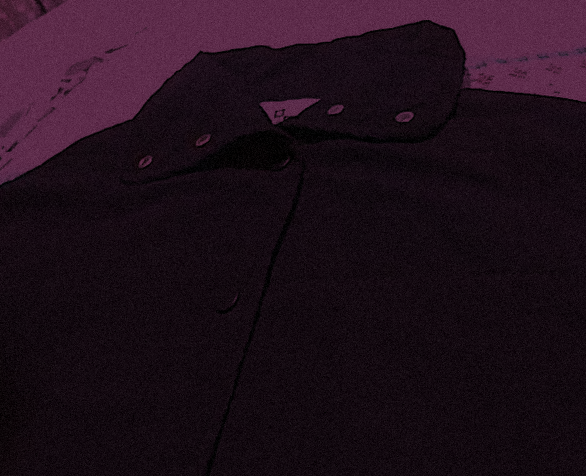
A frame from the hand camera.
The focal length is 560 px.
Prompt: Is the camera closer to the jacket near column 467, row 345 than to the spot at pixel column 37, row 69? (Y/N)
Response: Y

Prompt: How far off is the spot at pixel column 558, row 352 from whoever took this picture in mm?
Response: 195

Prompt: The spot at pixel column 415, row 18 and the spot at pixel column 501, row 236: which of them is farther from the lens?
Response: spot at pixel column 415, row 18

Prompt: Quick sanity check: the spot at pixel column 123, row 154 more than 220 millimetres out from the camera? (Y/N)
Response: Y

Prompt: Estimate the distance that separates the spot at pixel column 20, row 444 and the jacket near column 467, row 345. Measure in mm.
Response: 213

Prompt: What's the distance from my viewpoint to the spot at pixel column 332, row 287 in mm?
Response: 254

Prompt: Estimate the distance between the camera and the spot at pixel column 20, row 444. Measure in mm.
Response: 238

